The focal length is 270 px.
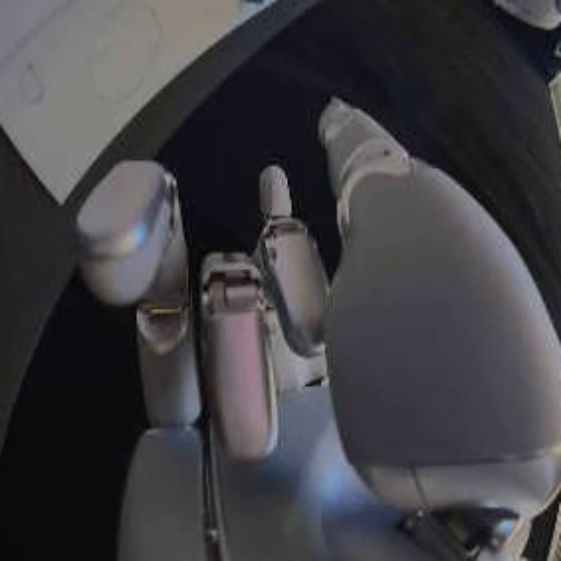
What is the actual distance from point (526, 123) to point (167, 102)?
1924 millimetres

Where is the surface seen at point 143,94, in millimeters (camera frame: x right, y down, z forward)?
(-125, -120, 196)

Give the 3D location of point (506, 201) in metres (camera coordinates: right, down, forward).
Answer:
(0.941, -0.244, 0.824)

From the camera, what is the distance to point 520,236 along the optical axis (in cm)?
79.7

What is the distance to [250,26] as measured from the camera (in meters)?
0.274

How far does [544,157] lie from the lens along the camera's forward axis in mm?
1026

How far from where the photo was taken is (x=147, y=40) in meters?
0.160

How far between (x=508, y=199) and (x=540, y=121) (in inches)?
43.85

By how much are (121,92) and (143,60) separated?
26 mm

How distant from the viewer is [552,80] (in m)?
1.399

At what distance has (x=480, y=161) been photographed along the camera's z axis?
83.5 cm

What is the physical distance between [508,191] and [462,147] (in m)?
0.303

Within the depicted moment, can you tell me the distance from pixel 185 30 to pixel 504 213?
116.5cm

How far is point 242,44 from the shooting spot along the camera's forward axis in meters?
0.289

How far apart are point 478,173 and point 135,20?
44.42 inches

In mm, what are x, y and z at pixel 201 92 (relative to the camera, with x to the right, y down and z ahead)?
(-103, -174, 284)

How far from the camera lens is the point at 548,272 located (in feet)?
2.619

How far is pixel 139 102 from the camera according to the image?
19.8cm
